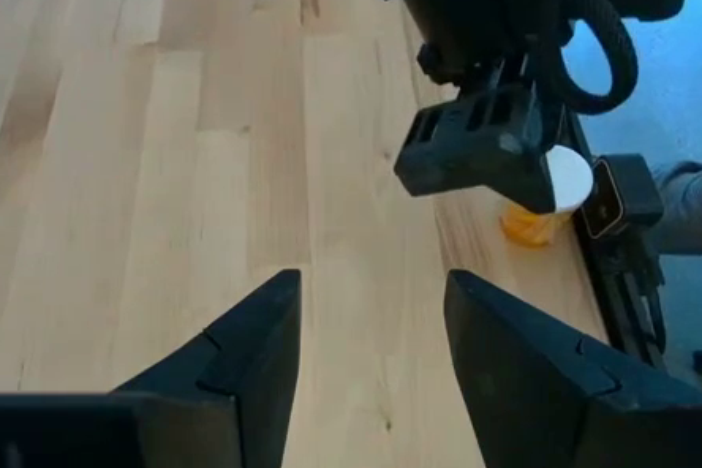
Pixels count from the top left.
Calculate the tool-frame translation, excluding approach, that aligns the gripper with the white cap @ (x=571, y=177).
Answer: Right: 140 millimeters, down: 31 millimeters.
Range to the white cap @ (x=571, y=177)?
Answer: 312 millimeters.
